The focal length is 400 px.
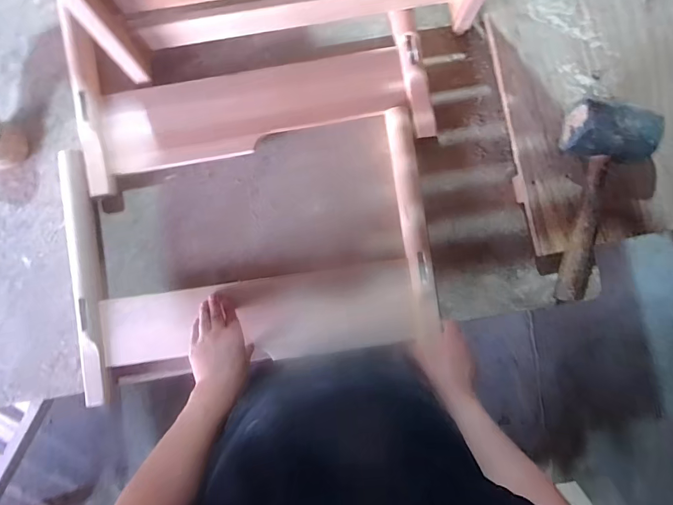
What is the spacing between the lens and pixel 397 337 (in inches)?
29.15

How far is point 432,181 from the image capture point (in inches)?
30.83

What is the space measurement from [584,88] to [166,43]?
0.758 metres

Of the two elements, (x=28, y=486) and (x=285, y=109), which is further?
(x=28, y=486)

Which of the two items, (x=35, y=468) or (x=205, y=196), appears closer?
(x=205, y=196)

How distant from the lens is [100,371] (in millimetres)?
730

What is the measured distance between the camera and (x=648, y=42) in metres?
0.753

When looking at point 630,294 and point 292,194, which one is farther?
point 630,294

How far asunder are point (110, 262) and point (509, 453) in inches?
28.59

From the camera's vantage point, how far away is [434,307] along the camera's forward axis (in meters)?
0.738

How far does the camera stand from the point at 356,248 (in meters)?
0.795

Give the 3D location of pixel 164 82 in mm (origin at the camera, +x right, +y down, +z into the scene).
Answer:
(-325, -320, 754)

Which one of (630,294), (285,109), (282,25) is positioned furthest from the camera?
(630,294)

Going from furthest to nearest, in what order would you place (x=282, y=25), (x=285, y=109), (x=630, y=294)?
(x=630, y=294) → (x=285, y=109) → (x=282, y=25)

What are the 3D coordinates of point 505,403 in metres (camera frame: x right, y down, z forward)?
(0.608, 0.540, 1.451)

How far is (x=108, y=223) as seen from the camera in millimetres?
747

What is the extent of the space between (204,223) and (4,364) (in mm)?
465

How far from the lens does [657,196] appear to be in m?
0.741

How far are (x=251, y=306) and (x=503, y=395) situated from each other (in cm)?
112.0

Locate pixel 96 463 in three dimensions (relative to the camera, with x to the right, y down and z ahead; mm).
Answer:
(-925, 814, 1542)

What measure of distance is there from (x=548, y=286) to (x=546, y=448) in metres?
0.977

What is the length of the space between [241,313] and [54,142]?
19.12 inches

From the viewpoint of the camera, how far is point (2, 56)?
2.557 feet
